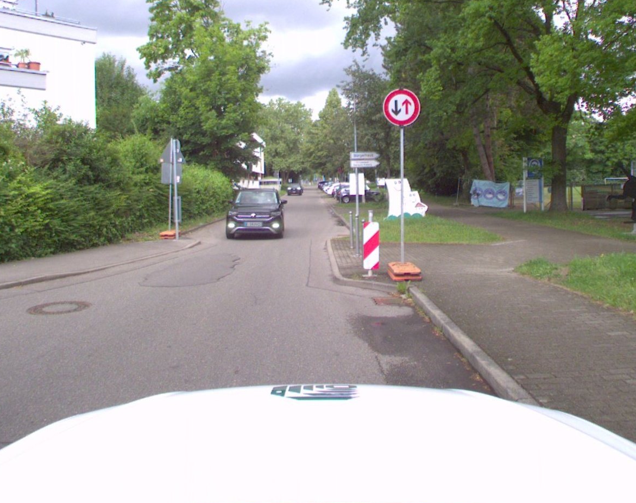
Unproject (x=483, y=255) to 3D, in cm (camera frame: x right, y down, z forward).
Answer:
(369, 5, 1199)

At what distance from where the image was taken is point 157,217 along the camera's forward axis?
17.4 metres

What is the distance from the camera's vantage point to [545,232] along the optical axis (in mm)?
18276

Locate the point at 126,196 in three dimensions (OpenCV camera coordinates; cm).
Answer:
(-552, -159, 1494)

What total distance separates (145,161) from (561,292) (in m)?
13.8

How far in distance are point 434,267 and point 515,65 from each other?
1848 cm

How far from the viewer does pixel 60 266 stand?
401 inches

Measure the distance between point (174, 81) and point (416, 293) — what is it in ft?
91.8

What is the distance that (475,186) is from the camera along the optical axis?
3668 centimetres

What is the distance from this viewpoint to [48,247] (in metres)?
11.8

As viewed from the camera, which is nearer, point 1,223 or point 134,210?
point 1,223

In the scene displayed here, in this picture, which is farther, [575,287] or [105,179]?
[105,179]

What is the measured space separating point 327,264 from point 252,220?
610 centimetres

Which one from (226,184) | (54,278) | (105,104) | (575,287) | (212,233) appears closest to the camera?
(575,287)

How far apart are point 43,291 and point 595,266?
8.37 metres

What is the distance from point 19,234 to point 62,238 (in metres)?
1.53

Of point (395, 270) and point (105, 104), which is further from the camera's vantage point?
point (105, 104)

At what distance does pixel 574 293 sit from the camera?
265 inches

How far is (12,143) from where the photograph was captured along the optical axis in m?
12.1

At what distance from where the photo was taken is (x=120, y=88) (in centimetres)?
3637

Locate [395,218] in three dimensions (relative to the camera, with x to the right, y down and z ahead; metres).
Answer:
(3.15, -1.38, 21.83)

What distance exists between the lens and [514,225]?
837 inches

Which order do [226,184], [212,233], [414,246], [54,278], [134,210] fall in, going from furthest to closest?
[226,184]
[212,233]
[134,210]
[414,246]
[54,278]
